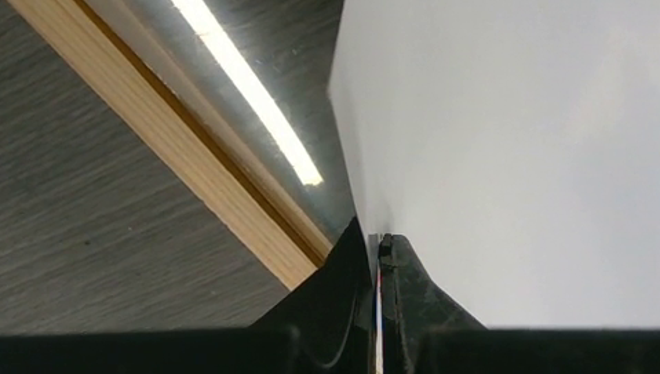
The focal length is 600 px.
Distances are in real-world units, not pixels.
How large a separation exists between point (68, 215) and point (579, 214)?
199mm

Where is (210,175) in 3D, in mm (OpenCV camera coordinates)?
(-39, -4, 202)

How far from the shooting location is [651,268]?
0.257 meters

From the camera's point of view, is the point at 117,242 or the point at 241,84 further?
the point at 117,242

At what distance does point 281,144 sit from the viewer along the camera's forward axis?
0.714 ft

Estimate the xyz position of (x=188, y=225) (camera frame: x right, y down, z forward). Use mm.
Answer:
(-53, 15, 236)

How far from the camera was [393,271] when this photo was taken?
0.108 metres

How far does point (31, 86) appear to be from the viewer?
20.3 cm

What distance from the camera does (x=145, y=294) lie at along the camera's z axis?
253 millimetres

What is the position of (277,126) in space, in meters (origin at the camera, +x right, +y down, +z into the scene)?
(-0.018, -0.022, 0.214)

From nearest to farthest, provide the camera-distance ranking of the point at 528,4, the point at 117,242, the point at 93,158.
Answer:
the point at 528,4
the point at 93,158
the point at 117,242

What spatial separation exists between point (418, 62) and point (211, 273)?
0.120 metres

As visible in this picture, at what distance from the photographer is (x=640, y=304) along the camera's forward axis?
0.268m

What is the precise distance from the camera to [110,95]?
18.6 centimetres

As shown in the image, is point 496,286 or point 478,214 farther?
point 496,286

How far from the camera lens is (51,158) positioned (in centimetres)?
21.8

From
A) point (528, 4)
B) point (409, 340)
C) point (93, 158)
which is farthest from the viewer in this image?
point (93, 158)

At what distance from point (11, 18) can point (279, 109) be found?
0.086 m

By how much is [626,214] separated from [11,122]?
0.235 metres

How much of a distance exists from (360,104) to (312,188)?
0.040 m

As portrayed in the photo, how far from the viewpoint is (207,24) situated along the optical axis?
0.193 meters

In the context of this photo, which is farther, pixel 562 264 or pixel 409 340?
pixel 562 264

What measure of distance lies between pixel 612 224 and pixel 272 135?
147mm
